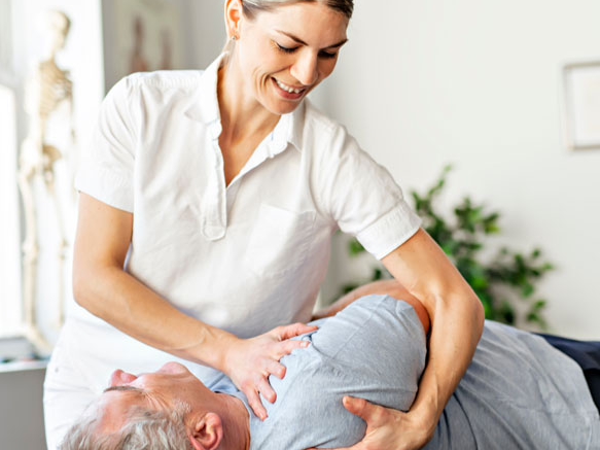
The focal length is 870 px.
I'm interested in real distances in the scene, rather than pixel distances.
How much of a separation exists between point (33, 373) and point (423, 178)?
239cm

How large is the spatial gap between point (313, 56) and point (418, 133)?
3146 millimetres

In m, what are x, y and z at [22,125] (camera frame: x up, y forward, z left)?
(0.38, 3.27, 1.05)

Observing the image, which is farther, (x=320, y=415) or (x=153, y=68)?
(x=153, y=68)

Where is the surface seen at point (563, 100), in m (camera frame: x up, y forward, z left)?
(0.61, 4.27, -1.29)

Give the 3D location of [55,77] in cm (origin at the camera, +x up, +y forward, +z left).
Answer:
(47, 276, 78)

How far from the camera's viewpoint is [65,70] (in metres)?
2.83

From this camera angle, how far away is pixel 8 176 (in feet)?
10.6

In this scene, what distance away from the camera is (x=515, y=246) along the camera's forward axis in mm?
4263

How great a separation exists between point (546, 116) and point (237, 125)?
120 inches

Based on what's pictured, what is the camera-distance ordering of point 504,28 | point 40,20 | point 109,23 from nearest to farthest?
point 40,20 < point 109,23 < point 504,28

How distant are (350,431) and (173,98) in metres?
0.68

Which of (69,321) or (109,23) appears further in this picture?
(109,23)

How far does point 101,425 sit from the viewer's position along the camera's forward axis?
116 centimetres

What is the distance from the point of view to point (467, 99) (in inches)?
172

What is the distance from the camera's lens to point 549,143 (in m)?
4.29

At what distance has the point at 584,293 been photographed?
4.20 metres

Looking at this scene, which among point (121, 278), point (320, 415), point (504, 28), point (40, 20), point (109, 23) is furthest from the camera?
point (504, 28)

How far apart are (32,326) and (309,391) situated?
1.84 metres

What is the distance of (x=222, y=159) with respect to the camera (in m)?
1.53

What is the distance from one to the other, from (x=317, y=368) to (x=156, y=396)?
232mm

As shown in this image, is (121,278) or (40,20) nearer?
(121,278)

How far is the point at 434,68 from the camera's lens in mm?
4428
